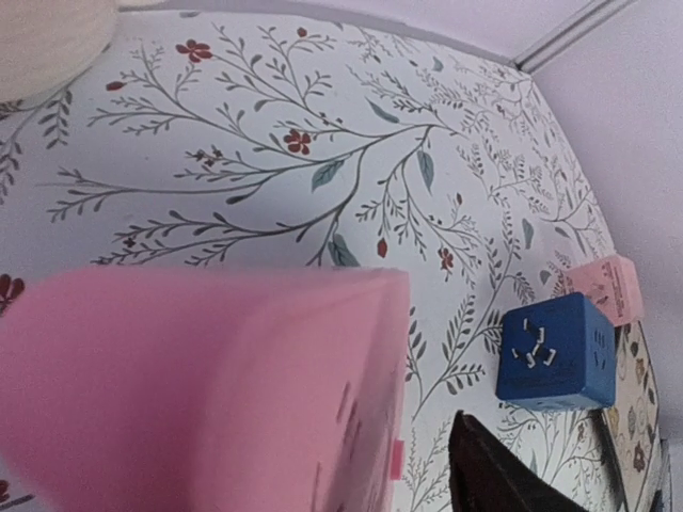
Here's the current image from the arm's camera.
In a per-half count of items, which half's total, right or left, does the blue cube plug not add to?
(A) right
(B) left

B

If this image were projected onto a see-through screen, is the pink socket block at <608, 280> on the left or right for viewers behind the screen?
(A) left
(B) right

A

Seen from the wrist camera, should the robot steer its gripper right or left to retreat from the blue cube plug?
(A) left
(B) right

A

